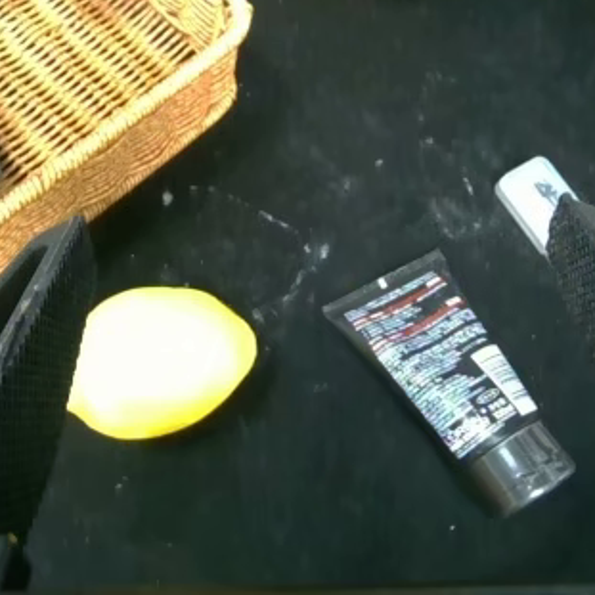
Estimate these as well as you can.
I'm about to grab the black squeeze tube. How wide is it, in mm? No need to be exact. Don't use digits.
Fifty-two millimetres
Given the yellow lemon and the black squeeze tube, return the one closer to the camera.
The yellow lemon
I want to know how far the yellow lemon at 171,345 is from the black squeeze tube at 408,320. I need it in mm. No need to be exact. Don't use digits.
One hundred twenty-seven millimetres
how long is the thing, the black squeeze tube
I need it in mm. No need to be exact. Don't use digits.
One hundred twenty-nine millimetres
